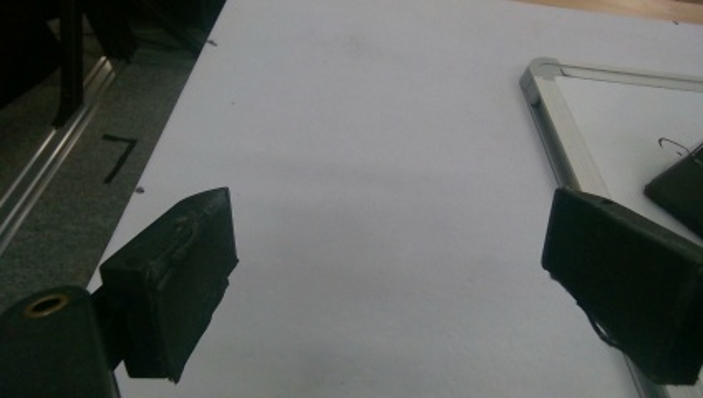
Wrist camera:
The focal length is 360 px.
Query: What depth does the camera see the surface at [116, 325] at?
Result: The depth is 62 mm.
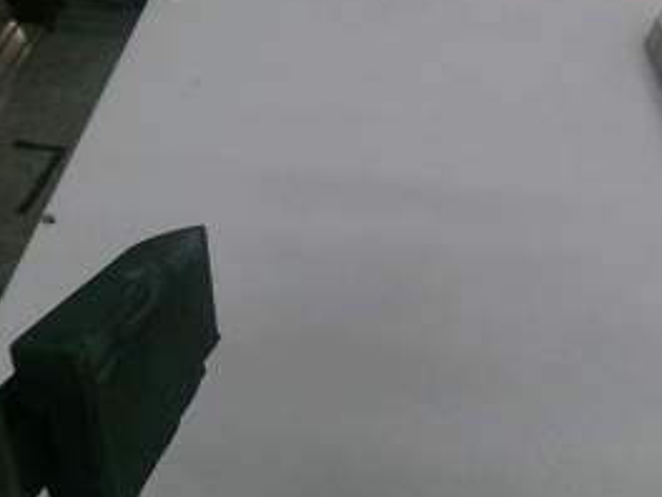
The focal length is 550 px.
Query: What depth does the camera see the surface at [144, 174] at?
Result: The depth is 187 mm.
